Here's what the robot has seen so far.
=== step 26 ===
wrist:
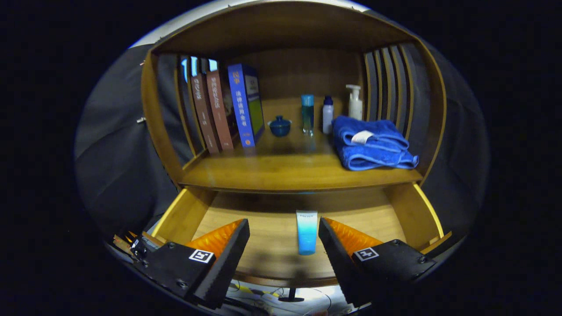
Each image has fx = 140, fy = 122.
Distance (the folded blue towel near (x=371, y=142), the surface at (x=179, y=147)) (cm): 126
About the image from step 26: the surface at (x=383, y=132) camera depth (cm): 26
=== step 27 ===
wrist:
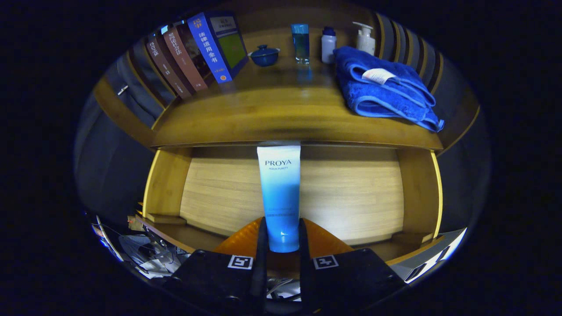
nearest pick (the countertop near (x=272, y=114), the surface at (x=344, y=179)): countertop near (x=272, y=114)
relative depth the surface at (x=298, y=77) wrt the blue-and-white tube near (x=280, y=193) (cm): 11
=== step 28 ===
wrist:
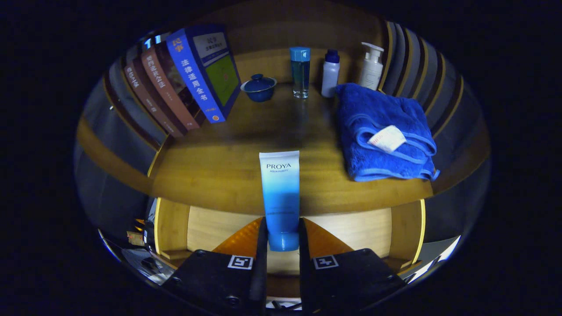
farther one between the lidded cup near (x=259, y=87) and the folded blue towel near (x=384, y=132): lidded cup
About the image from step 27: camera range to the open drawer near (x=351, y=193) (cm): 23
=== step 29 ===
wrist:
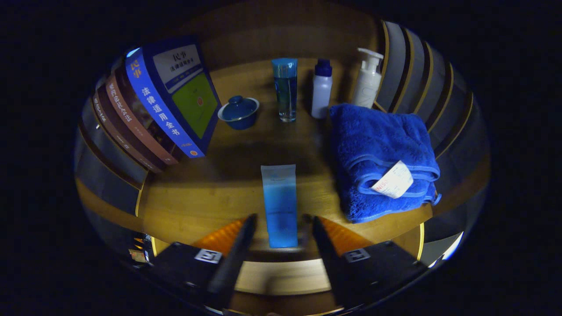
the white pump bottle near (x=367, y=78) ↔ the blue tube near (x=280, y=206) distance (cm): 27
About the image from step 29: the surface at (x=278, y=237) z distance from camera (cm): 15
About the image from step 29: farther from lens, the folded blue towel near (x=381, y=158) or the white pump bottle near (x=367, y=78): white pump bottle
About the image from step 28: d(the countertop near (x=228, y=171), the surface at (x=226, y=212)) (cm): 7
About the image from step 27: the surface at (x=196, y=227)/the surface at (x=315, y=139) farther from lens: surface at (x=196, y=227)
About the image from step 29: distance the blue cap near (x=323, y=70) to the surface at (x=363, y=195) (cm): 20
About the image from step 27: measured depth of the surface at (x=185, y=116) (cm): 21
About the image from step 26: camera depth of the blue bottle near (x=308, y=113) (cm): 43
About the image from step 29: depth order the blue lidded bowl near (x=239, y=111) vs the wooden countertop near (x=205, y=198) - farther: blue lidded bowl
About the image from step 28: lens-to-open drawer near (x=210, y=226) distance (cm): 27
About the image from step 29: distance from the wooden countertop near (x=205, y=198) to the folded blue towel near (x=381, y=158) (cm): 24
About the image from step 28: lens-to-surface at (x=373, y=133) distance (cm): 14
